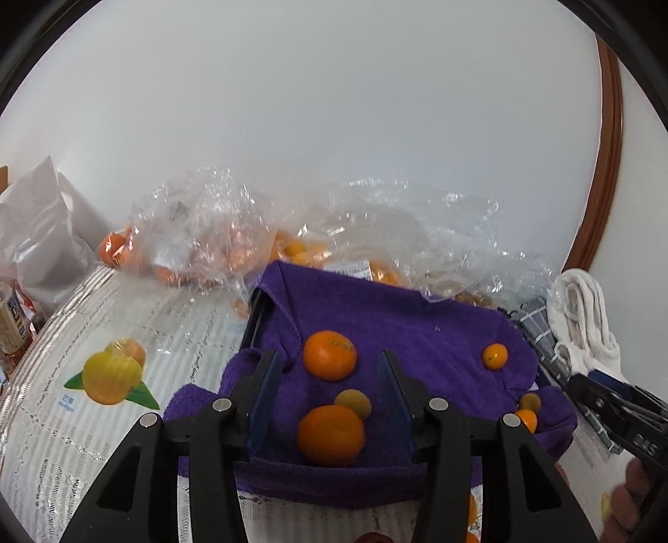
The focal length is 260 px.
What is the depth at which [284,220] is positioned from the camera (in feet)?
1.013

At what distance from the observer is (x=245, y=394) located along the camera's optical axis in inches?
3.19

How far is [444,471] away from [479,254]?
0.350 meters

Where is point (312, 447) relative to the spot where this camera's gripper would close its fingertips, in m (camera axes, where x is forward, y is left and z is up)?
(-0.009, 0.010, -0.051)

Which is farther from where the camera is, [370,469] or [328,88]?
[328,88]

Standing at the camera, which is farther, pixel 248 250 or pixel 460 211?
pixel 460 211

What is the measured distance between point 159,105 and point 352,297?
1.271ft

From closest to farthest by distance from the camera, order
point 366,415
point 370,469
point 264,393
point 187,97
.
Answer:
point 264,393 < point 370,469 < point 366,415 < point 187,97

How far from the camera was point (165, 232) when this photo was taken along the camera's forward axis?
0.721ft

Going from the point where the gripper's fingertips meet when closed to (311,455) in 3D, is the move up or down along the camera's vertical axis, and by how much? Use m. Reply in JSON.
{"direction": "down", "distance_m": 0.056}

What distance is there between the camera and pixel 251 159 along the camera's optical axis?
0.304 m

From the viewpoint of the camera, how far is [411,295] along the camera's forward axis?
0.287 meters

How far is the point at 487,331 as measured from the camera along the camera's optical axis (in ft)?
0.957

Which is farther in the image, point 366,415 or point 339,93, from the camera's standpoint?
point 339,93

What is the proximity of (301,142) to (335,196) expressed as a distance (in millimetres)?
89

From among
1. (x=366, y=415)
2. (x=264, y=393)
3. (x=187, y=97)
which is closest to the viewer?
(x=264, y=393)

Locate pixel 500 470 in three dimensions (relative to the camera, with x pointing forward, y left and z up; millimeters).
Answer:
(47, -48, -51)

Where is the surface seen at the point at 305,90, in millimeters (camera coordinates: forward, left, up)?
(262, 32, 263)

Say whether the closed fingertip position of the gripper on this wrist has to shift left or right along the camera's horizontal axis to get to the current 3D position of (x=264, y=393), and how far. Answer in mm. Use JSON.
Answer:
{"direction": "left", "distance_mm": 23}

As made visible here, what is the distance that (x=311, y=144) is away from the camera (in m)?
0.304

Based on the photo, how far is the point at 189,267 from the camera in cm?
22.6

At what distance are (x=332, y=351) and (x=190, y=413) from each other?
4.26 inches

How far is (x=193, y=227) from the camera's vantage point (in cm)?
23.0

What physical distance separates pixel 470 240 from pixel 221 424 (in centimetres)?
37.2

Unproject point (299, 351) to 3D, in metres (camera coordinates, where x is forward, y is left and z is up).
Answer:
(0.208, 0.026, -0.051)

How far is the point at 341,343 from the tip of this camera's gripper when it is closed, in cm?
6.0
